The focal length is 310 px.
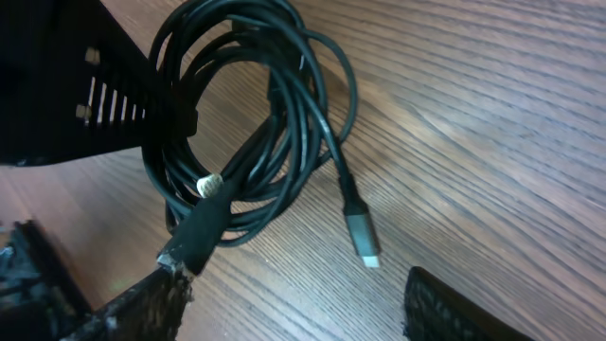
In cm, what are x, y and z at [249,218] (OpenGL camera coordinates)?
(-2.3, -2.2, -13.8)

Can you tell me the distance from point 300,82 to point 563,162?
0.514 ft

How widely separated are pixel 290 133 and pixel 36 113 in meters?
0.089

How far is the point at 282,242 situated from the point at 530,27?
0.717ft

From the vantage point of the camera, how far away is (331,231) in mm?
231

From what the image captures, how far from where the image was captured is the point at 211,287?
0.920 ft

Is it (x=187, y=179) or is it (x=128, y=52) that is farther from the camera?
(x=187, y=179)

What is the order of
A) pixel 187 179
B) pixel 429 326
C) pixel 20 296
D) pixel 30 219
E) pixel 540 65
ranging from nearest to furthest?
pixel 429 326 → pixel 187 179 → pixel 540 65 → pixel 20 296 → pixel 30 219

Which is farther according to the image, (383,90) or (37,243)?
(37,243)

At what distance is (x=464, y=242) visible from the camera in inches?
7.56

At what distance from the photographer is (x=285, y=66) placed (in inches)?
5.38

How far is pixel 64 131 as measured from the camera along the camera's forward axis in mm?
101

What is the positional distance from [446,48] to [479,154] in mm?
72

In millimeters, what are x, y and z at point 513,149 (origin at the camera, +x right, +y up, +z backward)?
(127, 12, -182)

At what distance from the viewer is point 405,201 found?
20.8 cm

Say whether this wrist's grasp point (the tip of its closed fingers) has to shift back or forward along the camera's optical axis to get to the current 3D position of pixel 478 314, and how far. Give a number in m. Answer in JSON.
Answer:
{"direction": "back", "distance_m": 0.031}

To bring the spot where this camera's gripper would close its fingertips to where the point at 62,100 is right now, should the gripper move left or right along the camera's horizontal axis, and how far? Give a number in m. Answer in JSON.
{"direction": "left", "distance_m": 0.078}

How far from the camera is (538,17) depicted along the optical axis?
177 mm

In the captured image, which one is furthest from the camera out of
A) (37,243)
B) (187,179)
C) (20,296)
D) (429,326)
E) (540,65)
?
(37,243)

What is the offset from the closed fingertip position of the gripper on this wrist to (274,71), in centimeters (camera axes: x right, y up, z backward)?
(-1.2, 7.9, -4.6)

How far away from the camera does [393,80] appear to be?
0.213m

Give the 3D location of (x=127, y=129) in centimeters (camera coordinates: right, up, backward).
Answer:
(-7.3, 1.7, -12.9)

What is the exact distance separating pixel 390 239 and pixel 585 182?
11.2 cm

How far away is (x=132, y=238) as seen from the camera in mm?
329

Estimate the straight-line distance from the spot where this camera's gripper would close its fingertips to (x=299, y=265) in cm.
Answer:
15.3

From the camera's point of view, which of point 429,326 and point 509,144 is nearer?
point 429,326

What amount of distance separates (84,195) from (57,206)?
63mm
